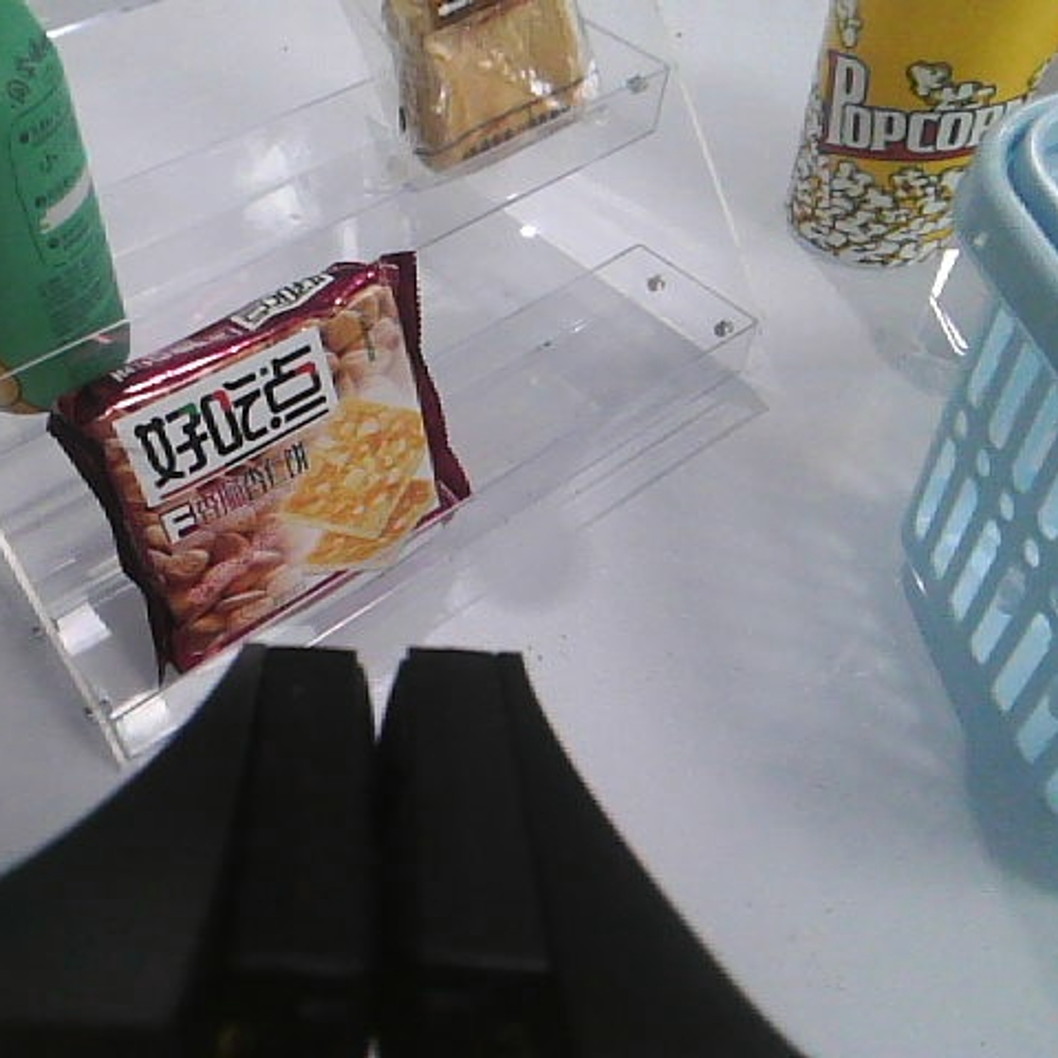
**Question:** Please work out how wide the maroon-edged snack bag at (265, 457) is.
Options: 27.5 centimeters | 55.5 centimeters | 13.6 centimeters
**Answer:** 13.6 centimeters

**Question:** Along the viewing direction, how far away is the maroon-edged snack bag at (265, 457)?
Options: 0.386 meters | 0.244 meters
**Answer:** 0.386 meters

